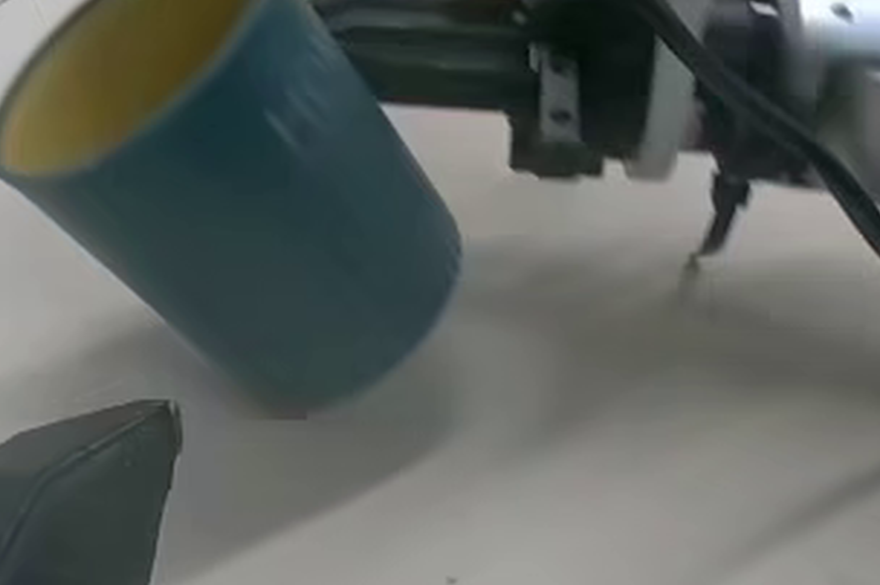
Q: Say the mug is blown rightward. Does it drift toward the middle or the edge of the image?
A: the middle
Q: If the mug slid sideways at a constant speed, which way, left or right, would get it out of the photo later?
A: right
